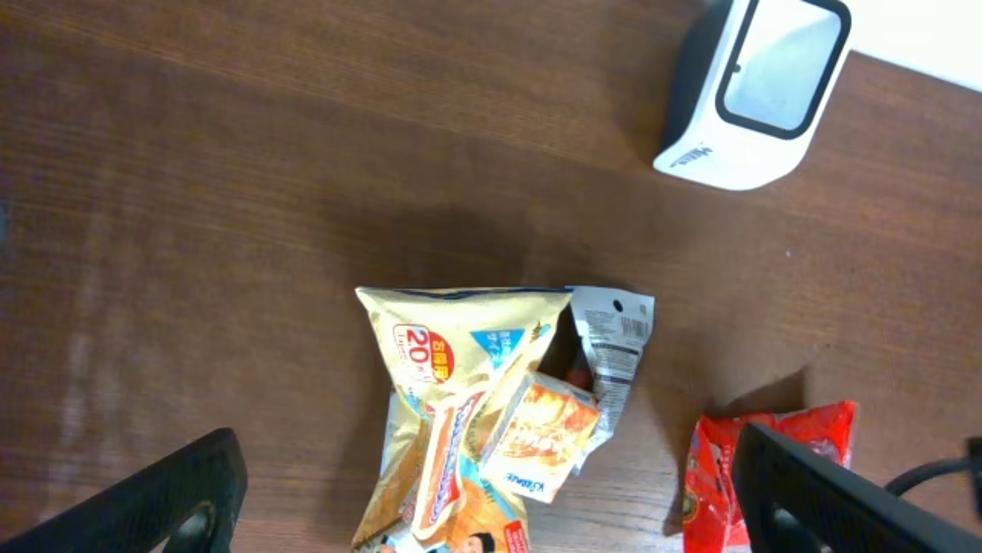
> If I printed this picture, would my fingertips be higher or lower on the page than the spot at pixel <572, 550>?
higher
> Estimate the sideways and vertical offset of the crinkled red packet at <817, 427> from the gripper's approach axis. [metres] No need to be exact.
0.25 metres right, then 0.19 metres down
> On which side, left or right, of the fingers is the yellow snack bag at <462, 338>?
left
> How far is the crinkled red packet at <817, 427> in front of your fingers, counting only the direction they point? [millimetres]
about 215 millimetres
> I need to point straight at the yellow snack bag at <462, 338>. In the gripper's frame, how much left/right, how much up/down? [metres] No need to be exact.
0.02 metres left, then 0.08 metres down
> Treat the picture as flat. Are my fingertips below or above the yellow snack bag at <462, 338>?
below
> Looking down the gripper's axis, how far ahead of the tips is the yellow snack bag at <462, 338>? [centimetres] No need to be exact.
about 17 centimetres
